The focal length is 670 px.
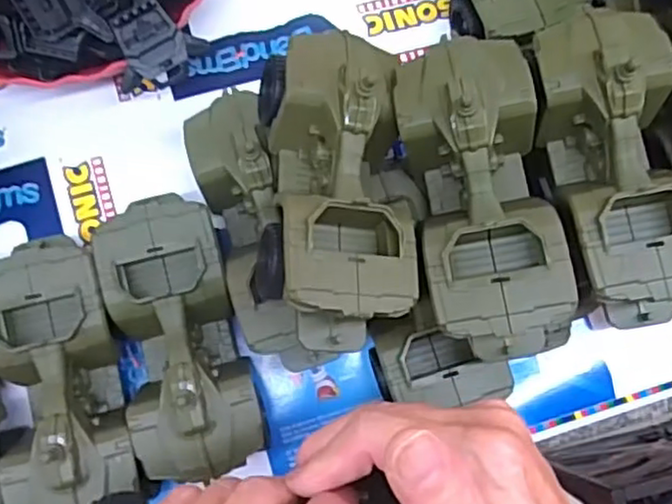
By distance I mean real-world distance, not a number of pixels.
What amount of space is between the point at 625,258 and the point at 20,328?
377mm

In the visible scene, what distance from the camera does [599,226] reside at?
0.379 m

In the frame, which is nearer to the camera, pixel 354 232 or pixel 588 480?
pixel 354 232

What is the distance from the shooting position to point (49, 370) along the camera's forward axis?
42.2cm

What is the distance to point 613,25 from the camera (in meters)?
0.396

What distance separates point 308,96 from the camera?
38.7cm

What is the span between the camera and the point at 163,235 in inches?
17.11

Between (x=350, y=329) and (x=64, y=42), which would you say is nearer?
(x=350, y=329)

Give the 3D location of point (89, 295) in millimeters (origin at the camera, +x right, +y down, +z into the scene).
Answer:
(-156, 27, 427)

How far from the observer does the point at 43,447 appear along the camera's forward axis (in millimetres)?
392

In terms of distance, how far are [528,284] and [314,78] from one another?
168 mm

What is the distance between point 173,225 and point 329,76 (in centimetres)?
14.0

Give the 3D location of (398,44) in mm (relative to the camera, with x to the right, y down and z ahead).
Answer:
(50, -165, 535)

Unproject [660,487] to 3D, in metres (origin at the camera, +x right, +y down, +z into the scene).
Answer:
(0.419, 0.304, 0.870)

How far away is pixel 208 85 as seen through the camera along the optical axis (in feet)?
1.713

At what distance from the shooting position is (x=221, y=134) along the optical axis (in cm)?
44.0

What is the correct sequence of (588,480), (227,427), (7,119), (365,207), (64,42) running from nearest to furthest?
1. (365,207)
2. (227,427)
3. (64,42)
4. (7,119)
5. (588,480)

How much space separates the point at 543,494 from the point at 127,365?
345 millimetres

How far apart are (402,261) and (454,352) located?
105 millimetres

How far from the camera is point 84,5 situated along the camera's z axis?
18.07 inches

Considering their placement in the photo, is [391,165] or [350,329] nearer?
[350,329]

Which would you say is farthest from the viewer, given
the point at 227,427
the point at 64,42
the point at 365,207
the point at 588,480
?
the point at 588,480

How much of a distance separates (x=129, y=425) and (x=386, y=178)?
226 mm
